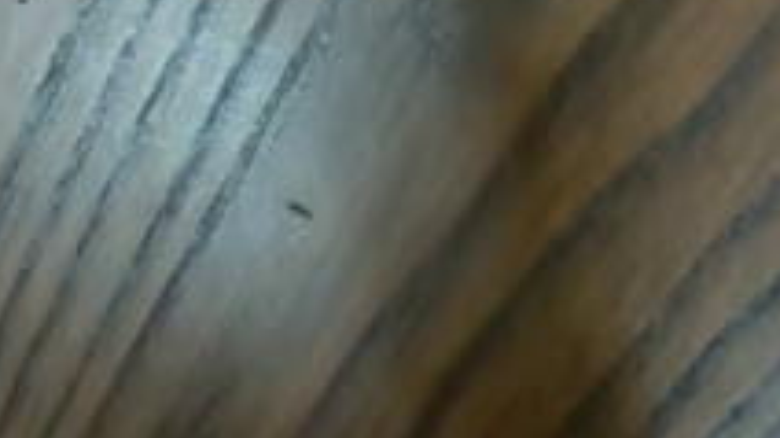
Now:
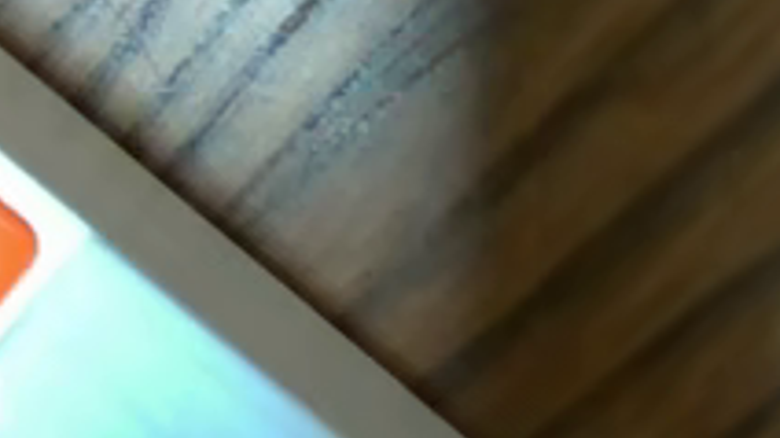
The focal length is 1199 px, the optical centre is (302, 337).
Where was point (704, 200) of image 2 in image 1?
out of view
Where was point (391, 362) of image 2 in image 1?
out of view
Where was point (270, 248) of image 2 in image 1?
out of view
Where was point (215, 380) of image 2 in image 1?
out of view
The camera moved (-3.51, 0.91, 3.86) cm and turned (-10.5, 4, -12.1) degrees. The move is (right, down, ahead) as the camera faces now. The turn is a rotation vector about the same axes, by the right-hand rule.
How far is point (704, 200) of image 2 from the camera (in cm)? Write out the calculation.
In image 1: out of view, so can't triangulate
Depth by eye ≈ 9.5 cm
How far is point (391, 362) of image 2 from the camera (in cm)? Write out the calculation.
In image 1: out of view, so can't triangulate
Depth by eye ≈ 10.3 cm
